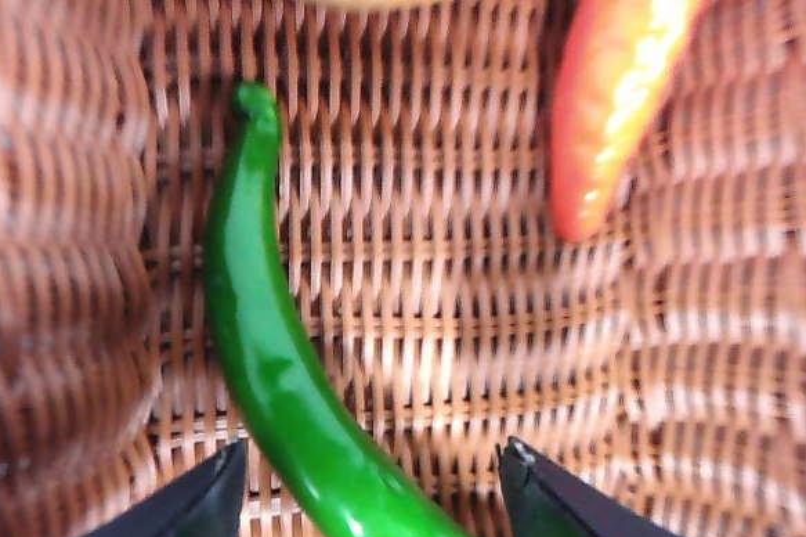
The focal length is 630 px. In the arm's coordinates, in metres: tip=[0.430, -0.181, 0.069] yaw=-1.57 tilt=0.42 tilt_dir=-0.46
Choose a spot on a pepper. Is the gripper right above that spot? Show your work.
Pepper: pixel (304, 428)
Spot straight below the gripper: (367, 470)
Offset right in the image ≈ -0.014 m
Offset up in the image ≈ 0.009 m
Image right, in the arm's axes = (cos(yaw), sin(yaw)) = (cos(-1.57), sin(-1.57)) = (0.001, -1.000)
Image up, in the arm's axes = (-sin(yaw), cos(yaw)) = (1.000, 0.001)
Move = offset right · image right + offset up · image up = -0.014 · (0.001, -1.000) + 0.009 · (1.000, 0.001) = (0.009, 0.014) m
New position = tip + move = (0.430, -0.181) + (0.009, 0.014) = (0.439, -0.167) m
Distance to move = √(0.009² + 0.014²) = 0.017 m
Lined up (within 0.02 m)? 0.017 < 0.02, so yes
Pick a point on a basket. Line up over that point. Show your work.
Basket: pixel (754, 359)
Spot straight below the gripper: (367, 470)
Offset right in the image ≈ 0.100 m
Offset up in the image ≈ 0.023 m
Image right, in the arm's axes = (cos(yaw), sin(yaw)) = (cos(-1.57), sin(-1.57)) = (0.001, -1.000)
Image up, in the arm's axes = (-sin(yaw), cos(yaw)) = (1.000, 0.001)
Move = offset right · image right + offset up · image up = 0.100 · (0.001, -1.000) + 0.023 · (1.000, 0.001) = (0.023, -0.100) m
New position = tip + move = (0.430, -0.181) + (0.023, -0.100) = (0.453, -0.281) m
Distance to move = √(0.023² + (-0.100)²) = 0.103 m
Lined up before the move (within 0.02 m)? 0.103 ≥ 0.02, so no
